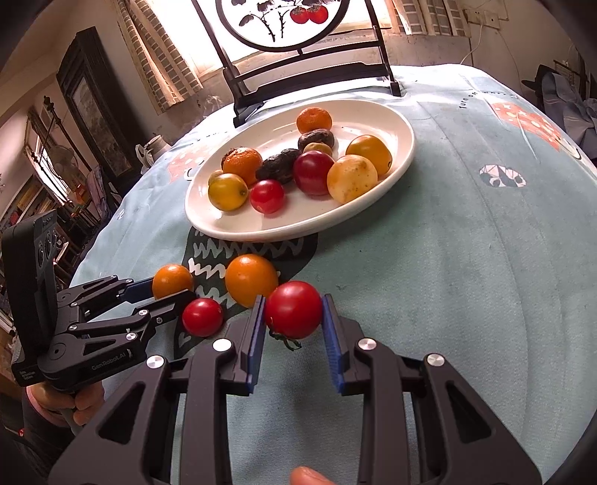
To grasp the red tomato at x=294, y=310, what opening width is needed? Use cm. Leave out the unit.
2.9

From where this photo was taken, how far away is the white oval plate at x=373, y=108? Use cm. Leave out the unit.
23.5

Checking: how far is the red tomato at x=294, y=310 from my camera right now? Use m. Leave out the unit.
0.103

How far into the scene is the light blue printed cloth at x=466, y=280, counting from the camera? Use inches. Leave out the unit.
4.3

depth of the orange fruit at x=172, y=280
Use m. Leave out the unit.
0.165

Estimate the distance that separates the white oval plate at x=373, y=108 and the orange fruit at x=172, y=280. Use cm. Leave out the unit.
28.5

